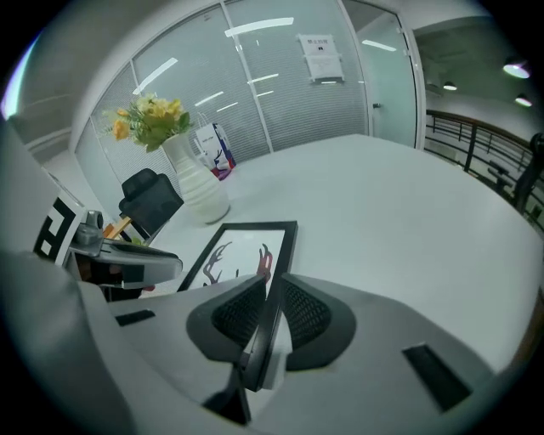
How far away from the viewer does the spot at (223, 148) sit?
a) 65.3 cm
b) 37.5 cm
a)
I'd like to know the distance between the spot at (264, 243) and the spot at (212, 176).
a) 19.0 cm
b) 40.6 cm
a)
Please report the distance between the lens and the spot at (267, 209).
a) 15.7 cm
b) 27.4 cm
b)
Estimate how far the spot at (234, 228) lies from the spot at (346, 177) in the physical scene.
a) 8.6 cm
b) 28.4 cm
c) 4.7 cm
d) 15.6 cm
b)
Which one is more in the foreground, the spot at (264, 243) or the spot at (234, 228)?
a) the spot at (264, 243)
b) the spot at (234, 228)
a)
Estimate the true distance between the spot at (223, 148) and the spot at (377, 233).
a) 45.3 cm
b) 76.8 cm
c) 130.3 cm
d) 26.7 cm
b)
